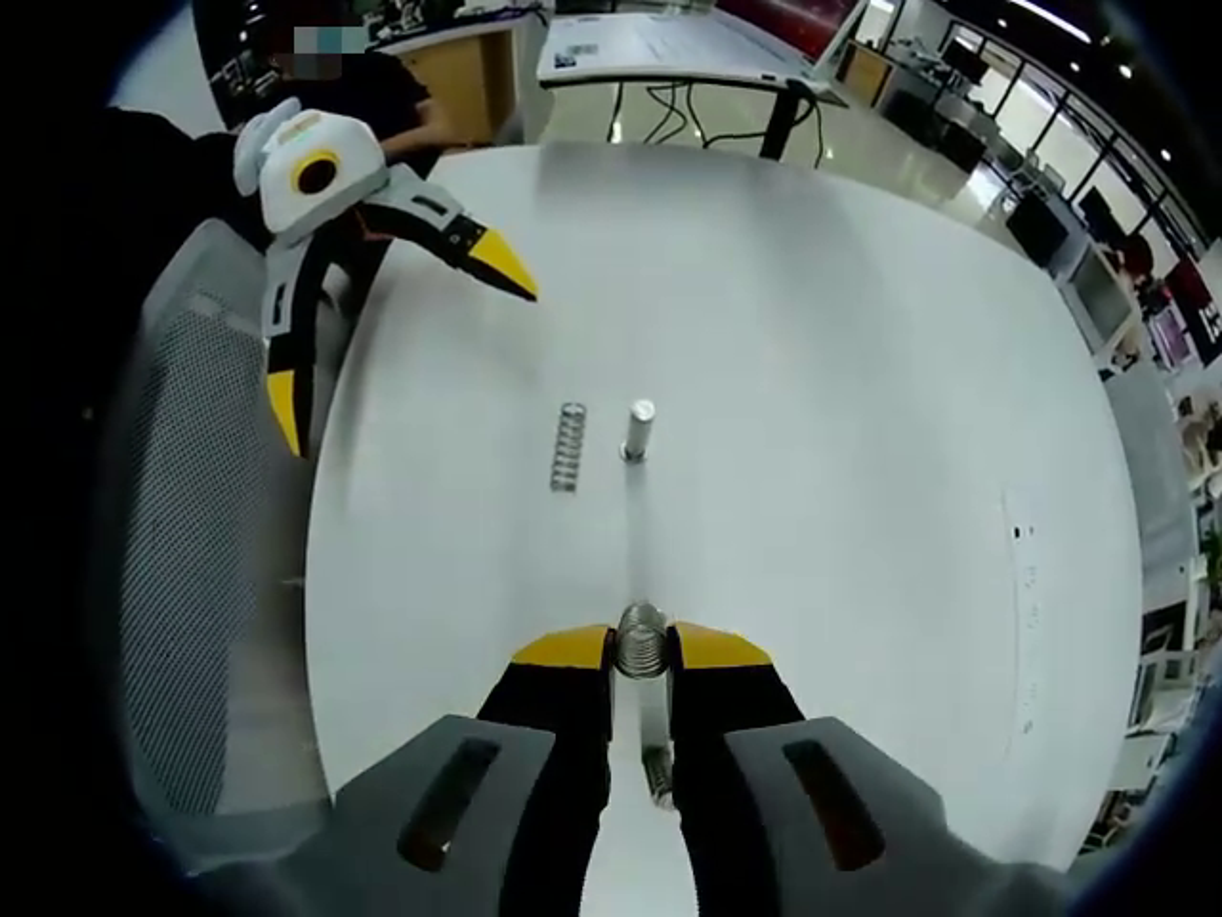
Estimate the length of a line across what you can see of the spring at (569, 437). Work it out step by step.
Physical size ≈ 5.6 cm
Edges: (562, 492), (574, 403)
Size in the image = √((574 - 562)² + (492 - 403)²) = 90 px
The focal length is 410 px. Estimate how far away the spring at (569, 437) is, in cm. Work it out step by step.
Depth = focal length · physical size / size in the image = 410 · 5.6 / 90 = 25.5 cm
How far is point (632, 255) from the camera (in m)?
0.306
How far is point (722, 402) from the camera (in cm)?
25.8
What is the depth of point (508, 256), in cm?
19.6
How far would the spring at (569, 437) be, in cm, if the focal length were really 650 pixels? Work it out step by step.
Depth = focal length · physical size / size in the image = 650 · 5.6 / 90 = 40.4 cm
